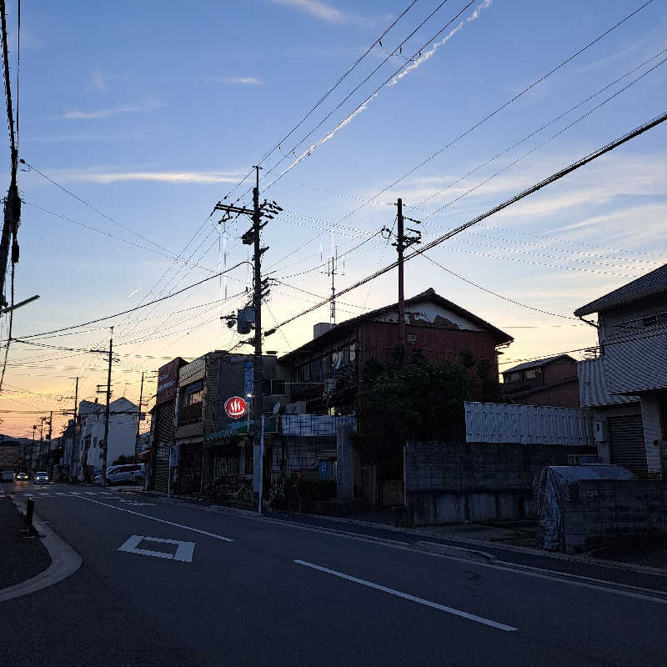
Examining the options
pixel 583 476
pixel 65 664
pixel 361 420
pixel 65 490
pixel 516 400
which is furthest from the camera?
pixel 65 490

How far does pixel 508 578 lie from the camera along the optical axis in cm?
1016

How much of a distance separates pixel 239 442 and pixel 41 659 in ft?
101

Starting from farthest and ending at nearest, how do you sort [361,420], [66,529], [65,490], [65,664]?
[65,490], [361,420], [66,529], [65,664]

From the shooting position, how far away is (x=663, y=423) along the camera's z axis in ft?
63.9

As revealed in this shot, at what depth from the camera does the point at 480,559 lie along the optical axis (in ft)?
40.6

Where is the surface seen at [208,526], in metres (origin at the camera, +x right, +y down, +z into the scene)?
(-3.90, 6.00, 18.17)

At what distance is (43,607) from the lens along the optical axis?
297 inches

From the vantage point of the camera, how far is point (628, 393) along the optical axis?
64.2ft

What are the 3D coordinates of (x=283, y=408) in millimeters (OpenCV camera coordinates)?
(-3228, 4829, 37406)

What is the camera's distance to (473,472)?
767 inches

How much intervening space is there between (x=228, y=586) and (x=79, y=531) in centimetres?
978

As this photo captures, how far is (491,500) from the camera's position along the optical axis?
19500 mm

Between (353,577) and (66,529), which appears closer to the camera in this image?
(353,577)

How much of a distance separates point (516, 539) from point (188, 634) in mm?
10904

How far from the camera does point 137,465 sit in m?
64.9

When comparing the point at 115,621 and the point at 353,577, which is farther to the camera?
the point at 353,577

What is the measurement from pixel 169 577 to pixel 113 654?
400cm

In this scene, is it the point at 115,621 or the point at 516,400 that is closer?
the point at 115,621

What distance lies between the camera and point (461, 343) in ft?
110

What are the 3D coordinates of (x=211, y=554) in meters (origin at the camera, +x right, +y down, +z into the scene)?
(-2.54, 4.58, 12.13)

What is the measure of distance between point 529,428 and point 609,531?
879cm

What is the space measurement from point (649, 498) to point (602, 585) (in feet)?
15.7
